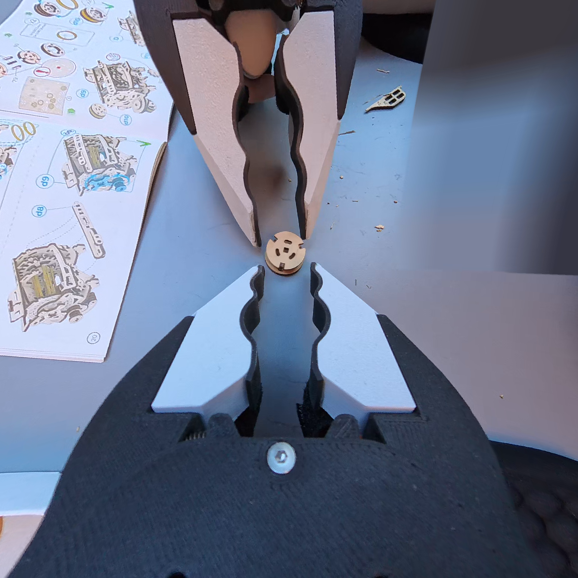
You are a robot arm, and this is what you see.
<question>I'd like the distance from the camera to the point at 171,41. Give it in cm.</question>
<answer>10</answer>
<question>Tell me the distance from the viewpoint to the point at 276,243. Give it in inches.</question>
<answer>6</answer>
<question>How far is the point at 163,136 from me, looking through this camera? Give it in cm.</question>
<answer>18</answer>
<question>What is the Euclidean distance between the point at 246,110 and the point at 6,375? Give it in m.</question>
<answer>0.22</answer>
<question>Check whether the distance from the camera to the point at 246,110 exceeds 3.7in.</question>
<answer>Yes</answer>
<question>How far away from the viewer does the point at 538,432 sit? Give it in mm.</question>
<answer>147</answer>
